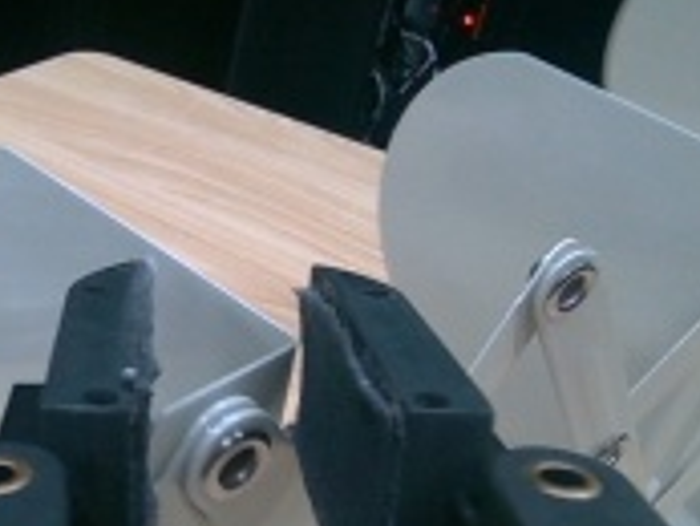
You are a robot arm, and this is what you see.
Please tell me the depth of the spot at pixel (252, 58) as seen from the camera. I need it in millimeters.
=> Around 1428 mm.
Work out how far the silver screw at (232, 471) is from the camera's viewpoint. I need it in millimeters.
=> Around 95 mm.
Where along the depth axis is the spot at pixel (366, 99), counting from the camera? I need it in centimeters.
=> Around 162.9 cm.
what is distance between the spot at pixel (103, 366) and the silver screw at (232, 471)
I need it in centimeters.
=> Around 2.3 cm.
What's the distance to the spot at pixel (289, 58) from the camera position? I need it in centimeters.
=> Around 147.2 cm.
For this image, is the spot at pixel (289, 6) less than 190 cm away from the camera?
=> Yep.
